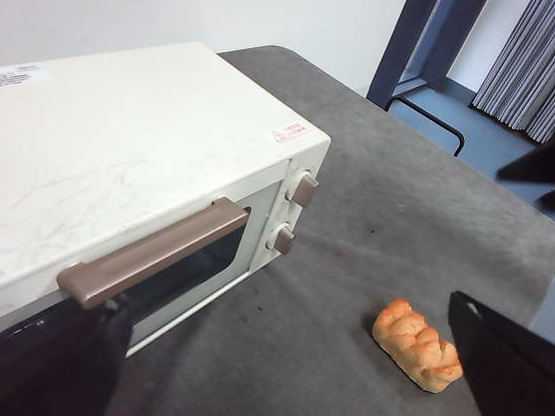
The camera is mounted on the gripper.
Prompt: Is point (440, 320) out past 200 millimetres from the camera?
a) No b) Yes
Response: b

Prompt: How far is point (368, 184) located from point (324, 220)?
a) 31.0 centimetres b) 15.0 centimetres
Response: b

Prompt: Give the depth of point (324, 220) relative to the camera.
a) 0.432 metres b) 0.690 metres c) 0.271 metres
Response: b

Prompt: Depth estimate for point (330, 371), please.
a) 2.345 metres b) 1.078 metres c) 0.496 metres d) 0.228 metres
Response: c

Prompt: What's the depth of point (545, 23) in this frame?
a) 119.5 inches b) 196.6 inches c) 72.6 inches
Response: a

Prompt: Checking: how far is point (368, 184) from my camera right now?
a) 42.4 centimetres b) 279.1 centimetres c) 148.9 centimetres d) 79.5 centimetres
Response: d

